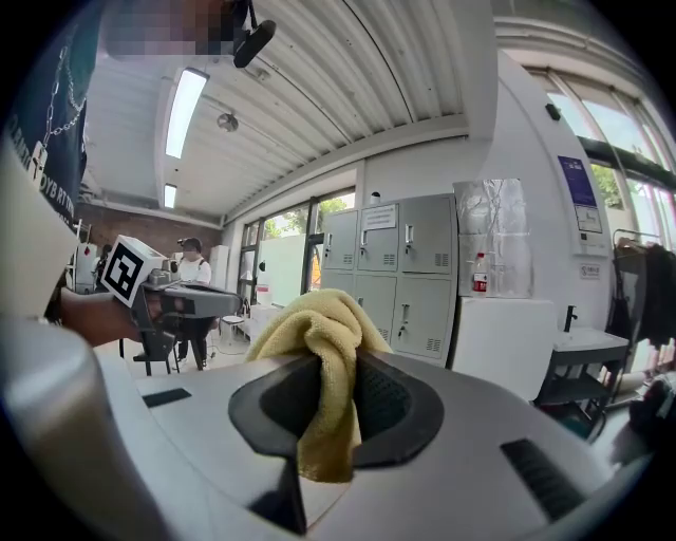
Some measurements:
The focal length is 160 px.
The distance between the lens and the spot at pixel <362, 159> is 163.9 centimeters.
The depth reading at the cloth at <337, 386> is 8.7 centimeters.
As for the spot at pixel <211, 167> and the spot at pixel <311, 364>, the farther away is the spot at pixel <211, 167>.
